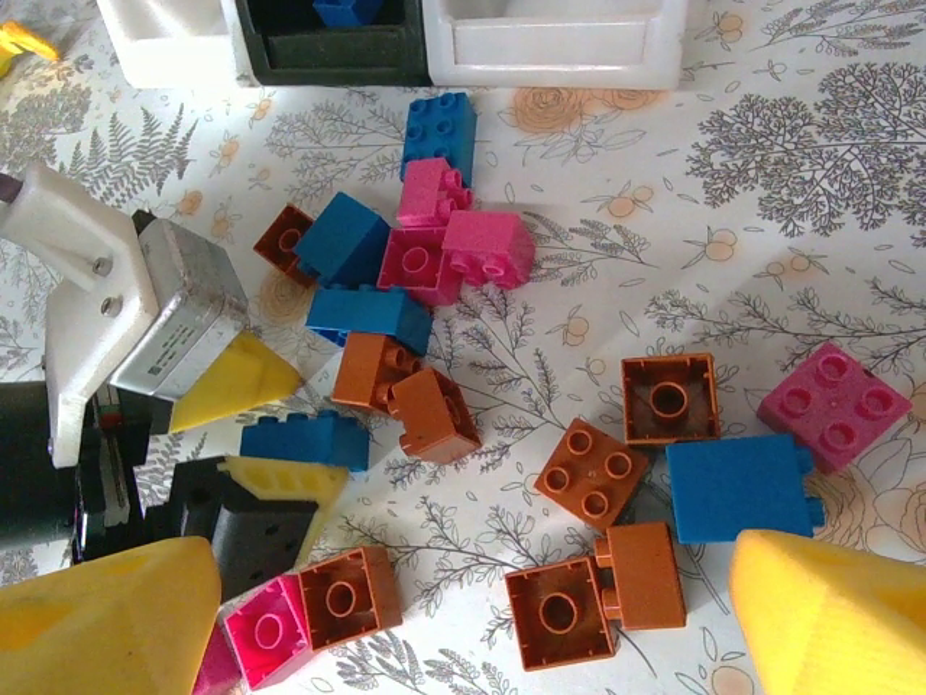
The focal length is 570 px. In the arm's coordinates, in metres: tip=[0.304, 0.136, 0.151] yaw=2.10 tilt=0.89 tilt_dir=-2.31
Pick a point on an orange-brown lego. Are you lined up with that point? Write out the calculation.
Orange-brown lego: at (593, 474)
Where the gripper would land if lowered vertically: (588, 569)
Gap right in the picture ≈ 0.005 m
Gap up in the picture ≈ 0.032 m
Picture right, in the arm's axes = (cos(yaw), sin(yaw)) = (cos(2.10), sin(2.10)) = (-0.505, 0.863)
Picture up, in the arm's axes = (-sin(yaw), cos(yaw)) = (-0.863, -0.505)
Move = gap right × picture right + gap up × picture up = 0.005 × (-0.505, 0.863) + 0.032 × (-0.863, -0.505) = (-0.030, -0.012) m
Target = tip + move = (0.304, 0.136) + (-0.030, -0.012) = (0.274, 0.124) m
Distance to move = √((-0.030)² + (-0.012)²) = 0.032 m
Lined up (within 0.02 m)? 0.032 ≥ 0.02, so no
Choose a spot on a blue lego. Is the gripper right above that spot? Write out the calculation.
Blue lego: at (734, 485)
Where the gripper would land if lowered vertically: (588, 569)
Gap right in the picture ≈ 0.049 m
Gap up in the picture ≈ 0.023 m
Picture right, in the arm's axes = (cos(yaw), sin(yaw)) = (cos(2.10), sin(2.10)) = (-0.505, 0.863)
Picture up, in the arm's axes = (-sin(yaw), cos(yaw)) = (-0.863, -0.505)
Move = gap right × picture right + gap up × picture up = 0.049 × (-0.505, 0.863) + 0.023 × (-0.863, -0.505) = (-0.045, 0.031) m
Target = tip + move = (0.304, 0.136) + (-0.045, 0.031) = (0.259, 0.167) m
Distance to move = √((-0.045)² + 0.031²) = 0.055 m
Lined up (within 0.02 m)? 0.055 ≥ 0.02, so no
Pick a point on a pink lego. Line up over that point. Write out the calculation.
Pink lego: at (831, 404)
Where the gripper would land if lowered vertically: (588, 569)
Gap right in the picture ≈ 0.085 m
Gap up in the picture ≈ 0.049 m
Picture right, in the arm's axes = (cos(yaw), sin(yaw)) = (cos(2.10), sin(2.10)) = (-0.505, 0.863)
Picture up, in the arm's axes = (-sin(yaw), cos(yaw)) = (-0.863, -0.505)
Move = gap right × picture right + gap up × picture up = 0.085 × (-0.505, 0.863) + 0.049 × (-0.863, -0.505) = (-0.085, 0.049) m
Target = tip + move = (0.304, 0.136) + (-0.085, 0.049) = (0.219, 0.185) m
Distance to move = √((-0.085)² + 0.049²) = 0.098 m
Lined up before moving (within 0.02 m)? 0.098 ≥ 0.02, so no
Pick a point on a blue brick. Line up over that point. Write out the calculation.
Blue brick: at (333, 440)
Where the gripper would land if lowered vertically: (588, 569)
Gap right in the picture ≈ -0.101 m
Gap up in the picture ≈ 0.053 m
Picture right, in the arm's axes = (cos(yaw), sin(yaw)) = (cos(2.10), sin(2.10)) = (-0.505, 0.863)
Picture up, in the arm's axes = (-sin(yaw), cos(yaw)) = (-0.863, -0.505)
Move = gap right × picture right + gap up × picture up = -0.101 × (-0.505, 0.863) + 0.053 × (-0.863, -0.505) = (0.005, -0.114) m
Target = tip + move = (0.304, 0.136) + (0.005, -0.114) = (0.309, 0.022) m
Distance to move = √(0.005² + (-0.114)²) = 0.114 m
Lined up before moving (within 0.02 m)? 0.114 ≥ 0.02, so no
